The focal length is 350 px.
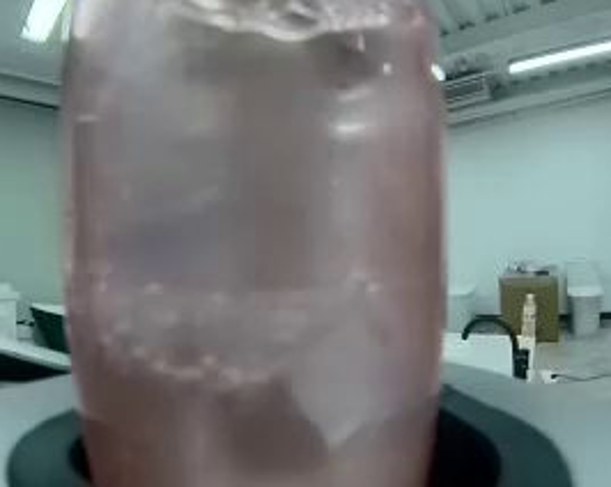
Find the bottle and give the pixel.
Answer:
(253,281)

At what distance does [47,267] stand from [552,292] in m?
4.932

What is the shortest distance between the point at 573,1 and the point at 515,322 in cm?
290.0

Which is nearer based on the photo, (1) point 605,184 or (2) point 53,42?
(2) point 53,42

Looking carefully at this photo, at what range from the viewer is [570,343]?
279.1 centimetres

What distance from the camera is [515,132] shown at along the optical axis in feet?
11.774

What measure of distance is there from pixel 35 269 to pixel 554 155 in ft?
18.472

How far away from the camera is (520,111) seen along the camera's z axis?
352.2 cm

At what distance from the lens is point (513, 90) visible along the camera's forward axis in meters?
3.457

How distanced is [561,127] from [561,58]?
124.7 centimetres

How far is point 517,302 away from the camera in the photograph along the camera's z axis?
10.227ft

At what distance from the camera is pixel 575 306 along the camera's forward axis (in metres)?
2.993

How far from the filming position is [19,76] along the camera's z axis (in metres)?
2.319

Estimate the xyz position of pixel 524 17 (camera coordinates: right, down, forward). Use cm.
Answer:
(180.8, -176.1, 216.2)

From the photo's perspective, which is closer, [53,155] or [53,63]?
[53,63]

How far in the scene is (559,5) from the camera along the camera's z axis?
77.84 inches

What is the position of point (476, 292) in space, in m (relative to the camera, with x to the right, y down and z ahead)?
(2.071, 0.635, 4.012)
